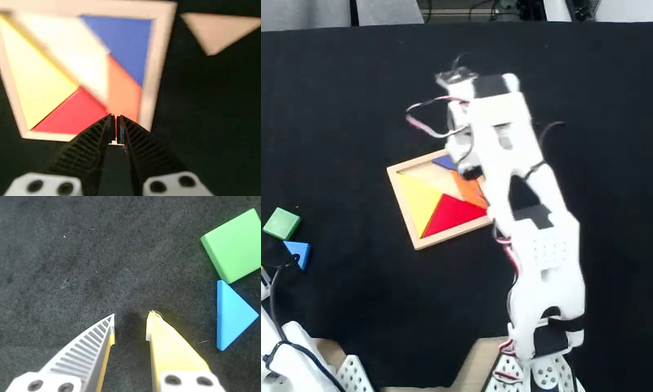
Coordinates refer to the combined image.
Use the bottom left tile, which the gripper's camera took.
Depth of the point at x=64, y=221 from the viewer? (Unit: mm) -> 127 millimetres
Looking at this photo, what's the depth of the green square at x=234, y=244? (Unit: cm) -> 11.5 centimetres
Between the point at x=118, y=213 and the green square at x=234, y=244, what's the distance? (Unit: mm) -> 76 millimetres
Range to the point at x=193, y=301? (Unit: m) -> 0.128 metres
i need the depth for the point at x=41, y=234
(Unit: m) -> 0.129 metres
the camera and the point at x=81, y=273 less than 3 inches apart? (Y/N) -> N
